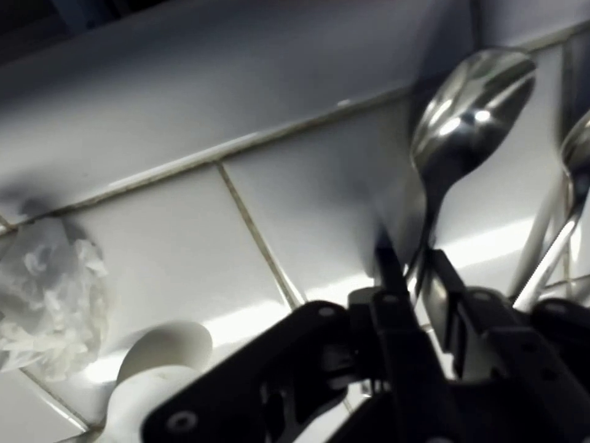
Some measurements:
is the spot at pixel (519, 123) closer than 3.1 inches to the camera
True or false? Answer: False.
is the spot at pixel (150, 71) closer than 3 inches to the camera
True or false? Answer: False.
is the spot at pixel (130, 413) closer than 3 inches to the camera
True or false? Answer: False.
